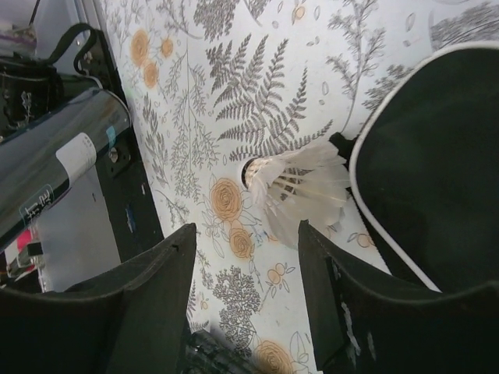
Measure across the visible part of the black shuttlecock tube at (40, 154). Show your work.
Real span ≈ 6.4 cm
Endpoints: (19, 131), (70, 187)
Apparent span = sqrt((70 - 19)^2 + (187 - 131)^2) = 76 px
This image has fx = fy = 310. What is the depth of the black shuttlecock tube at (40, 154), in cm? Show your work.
Distance = focal length * real span / apparent span = 310 * 6.4 / 76 = 26.1 cm
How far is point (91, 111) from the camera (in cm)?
31.4
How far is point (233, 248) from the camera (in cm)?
27.8
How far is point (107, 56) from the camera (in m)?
0.398
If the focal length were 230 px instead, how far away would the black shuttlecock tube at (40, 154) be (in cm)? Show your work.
Distance = focal length * real span / apparent span = 230 * 6.4 / 76 = 19.4 cm
